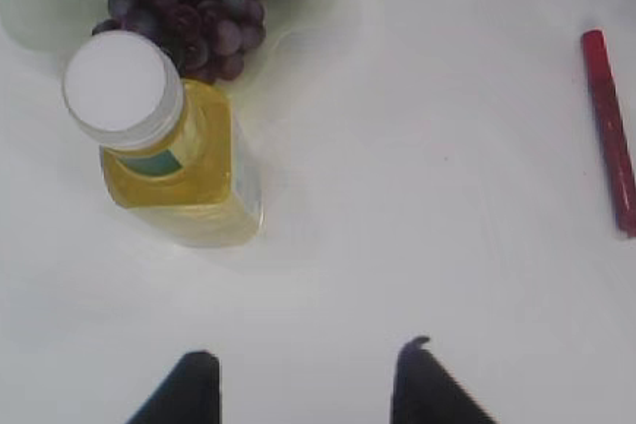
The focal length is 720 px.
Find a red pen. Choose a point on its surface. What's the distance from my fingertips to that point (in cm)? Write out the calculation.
Where the fingertips would meet: pixel (304, 403), depth ≈ 12.0 cm
Red pen: pixel (611, 132), depth ≈ 43.2 cm
Ahead = object depth - fingertip depth = 43.2 - 12.0 = 31.2 cm
Right of the fingertips ≈ 18.9 cm
Down from the fingertips ≈ -8.1 cm
Total distance = sqrt(ahead^2 + right^2 + down^2) = sqrt(31.2^2 + 18.9^2 + (-8.1)^2) = 37.4 cm
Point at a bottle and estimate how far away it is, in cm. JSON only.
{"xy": [163, 142], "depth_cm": 27.4}
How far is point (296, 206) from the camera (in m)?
0.447
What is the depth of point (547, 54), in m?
0.454
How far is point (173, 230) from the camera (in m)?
0.379
